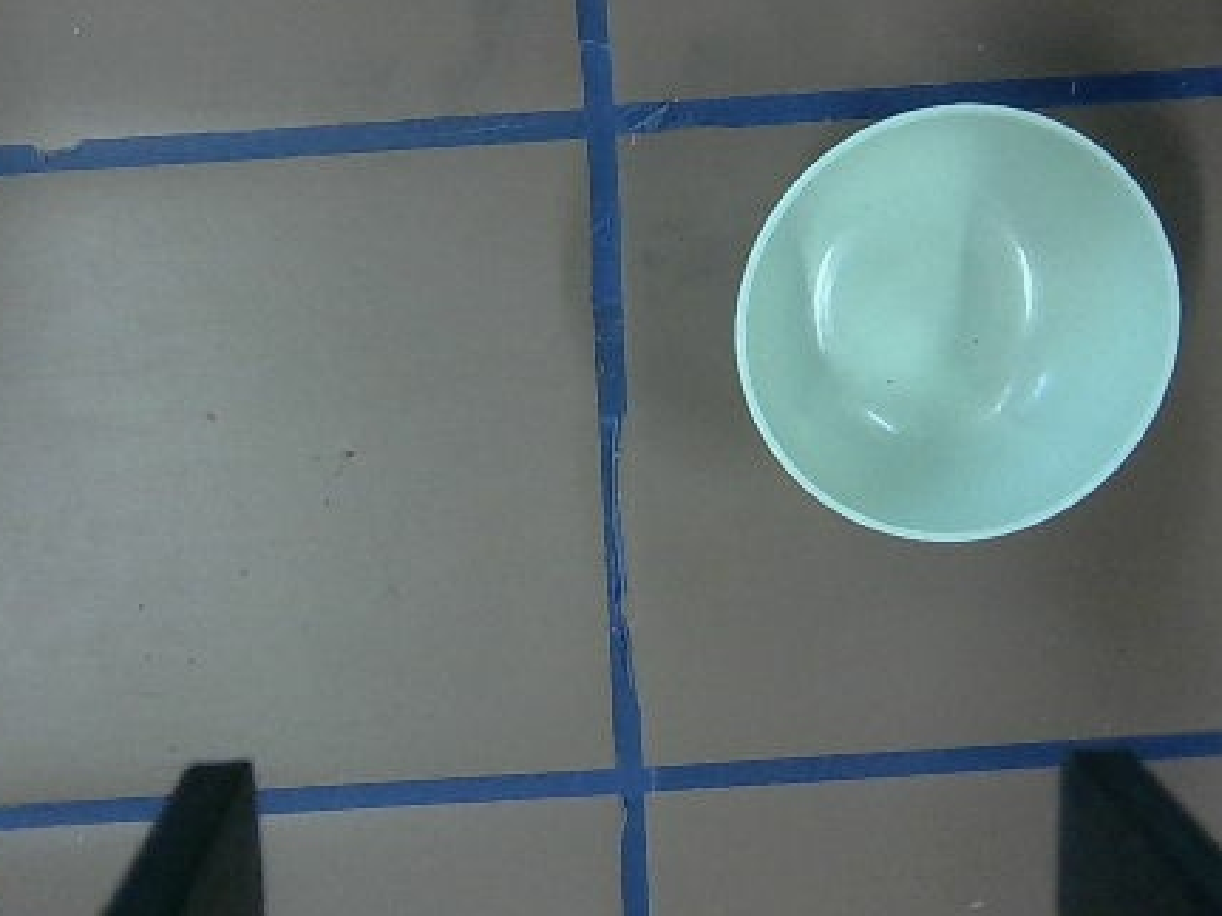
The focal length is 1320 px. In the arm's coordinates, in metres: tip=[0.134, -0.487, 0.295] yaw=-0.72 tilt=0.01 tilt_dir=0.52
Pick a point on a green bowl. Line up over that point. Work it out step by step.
Green bowl: at (959, 316)
Spot straight below the gripper: (587, 390)
Gap right in the picture ≈ 0.128 m
Gap up in the picture ≈ 0.024 m
Picture right, in the arm's axes = (cos(yaw), sin(yaw)) = (cos(-0.72), sin(-0.72)) = (0.752, -0.659)
Picture up, in the arm's axes = (-sin(yaw), cos(yaw)) = (0.659, 0.752)
Move = gap right × picture right + gap up × picture up = 0.128 × (0.752, -0.659) + 0.024 × (0.659, 0.752) = (0.112, -0.066) m
Goal = tip + move = (0.134, -0.487) + (0.112, -0.066) = (0.246, -0.553) m
Length of the move = √(0.112² + (-0.066)²) = 0.130 m
Lined up to begin with (within 0.02 m)? 0.130 ≥ 0.02, so no
